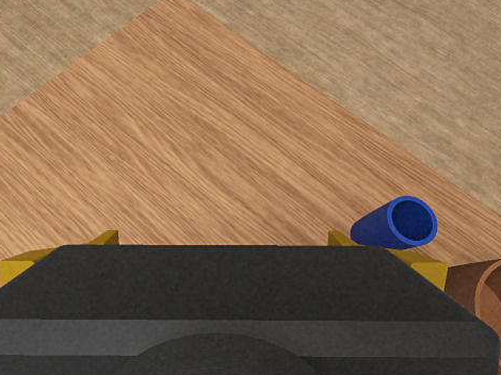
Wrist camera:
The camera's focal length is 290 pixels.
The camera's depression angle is 68°.
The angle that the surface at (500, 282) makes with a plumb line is 2°.
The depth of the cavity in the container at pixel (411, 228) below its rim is 0.05 metres.
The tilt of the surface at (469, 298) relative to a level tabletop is 89°.
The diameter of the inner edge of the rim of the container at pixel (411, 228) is 0.03 metres.
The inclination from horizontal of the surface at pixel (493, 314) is 0°.
